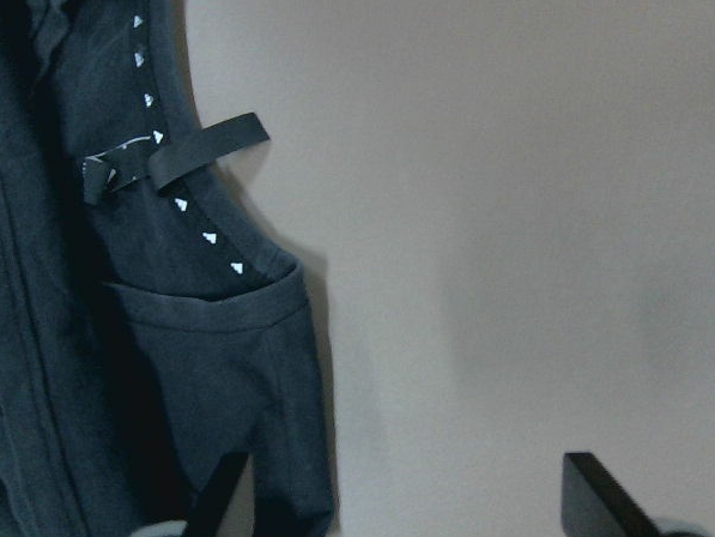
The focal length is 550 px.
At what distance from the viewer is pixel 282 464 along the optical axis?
234 mm

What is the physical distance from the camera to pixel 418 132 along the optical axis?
0.26 meters

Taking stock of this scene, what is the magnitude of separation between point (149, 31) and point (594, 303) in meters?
0.24

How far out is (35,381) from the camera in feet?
0.74

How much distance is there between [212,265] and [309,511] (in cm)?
11.3

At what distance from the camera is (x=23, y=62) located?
257 millimetres

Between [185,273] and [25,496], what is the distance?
108 mm

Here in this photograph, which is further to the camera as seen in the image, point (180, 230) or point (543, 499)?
point (180, 230)

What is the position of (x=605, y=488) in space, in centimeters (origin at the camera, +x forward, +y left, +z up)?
(11.8, -5.3, -4.7)

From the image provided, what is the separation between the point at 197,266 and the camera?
248 millimetres

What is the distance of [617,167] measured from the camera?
0.792 ft

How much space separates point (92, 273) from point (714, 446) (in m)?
0.27

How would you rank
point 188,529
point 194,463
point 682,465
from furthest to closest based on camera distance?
point 194,463
point 682,465
point 188,529

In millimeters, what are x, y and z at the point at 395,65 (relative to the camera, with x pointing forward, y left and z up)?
(271, -19, 100)

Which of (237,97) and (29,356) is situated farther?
(237,97)

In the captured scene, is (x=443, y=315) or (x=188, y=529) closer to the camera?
(x=188, y=529)

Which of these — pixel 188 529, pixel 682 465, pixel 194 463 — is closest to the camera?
pixel 188 529

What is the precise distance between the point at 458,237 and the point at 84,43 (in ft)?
0.66

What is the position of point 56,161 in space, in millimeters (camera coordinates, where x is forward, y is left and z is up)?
(258, 140, 50)

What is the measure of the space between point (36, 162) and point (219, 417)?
0.14 meters

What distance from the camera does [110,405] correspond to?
0.774 ft

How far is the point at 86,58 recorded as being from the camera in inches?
10.46

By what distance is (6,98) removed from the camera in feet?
0.80
